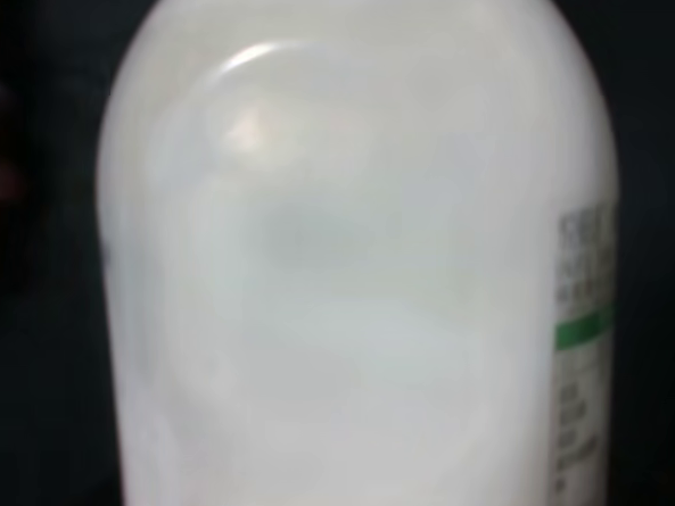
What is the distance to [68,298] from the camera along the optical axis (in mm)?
266

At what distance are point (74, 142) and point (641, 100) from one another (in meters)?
0.21

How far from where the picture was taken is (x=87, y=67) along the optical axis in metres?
0.27

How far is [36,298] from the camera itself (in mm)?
267

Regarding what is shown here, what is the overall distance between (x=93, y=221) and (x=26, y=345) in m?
0.06

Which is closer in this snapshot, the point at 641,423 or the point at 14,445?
the point at 641,423

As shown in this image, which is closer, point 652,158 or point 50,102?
point 652,158

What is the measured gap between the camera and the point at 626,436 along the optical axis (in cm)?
23.6

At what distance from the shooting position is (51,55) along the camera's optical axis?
0.27 m

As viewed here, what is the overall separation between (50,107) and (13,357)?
97 mm

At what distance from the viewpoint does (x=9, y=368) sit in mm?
268

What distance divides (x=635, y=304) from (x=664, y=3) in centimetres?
10.2

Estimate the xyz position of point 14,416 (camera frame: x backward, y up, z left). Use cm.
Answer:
(-26.7, -6.3, 12.4)

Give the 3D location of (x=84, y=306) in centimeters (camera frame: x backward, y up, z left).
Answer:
(-26.5, -2.0, 9.6)

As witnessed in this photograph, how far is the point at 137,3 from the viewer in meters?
0.27

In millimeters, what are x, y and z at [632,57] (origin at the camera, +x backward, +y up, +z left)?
(-240, 67, -100)

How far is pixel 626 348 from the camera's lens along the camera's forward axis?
237 mm

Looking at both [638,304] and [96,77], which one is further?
[96,77]

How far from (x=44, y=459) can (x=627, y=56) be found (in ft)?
0.84

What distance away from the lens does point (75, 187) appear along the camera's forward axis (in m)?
0.27

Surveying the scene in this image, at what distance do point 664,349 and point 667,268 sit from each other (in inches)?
1.07
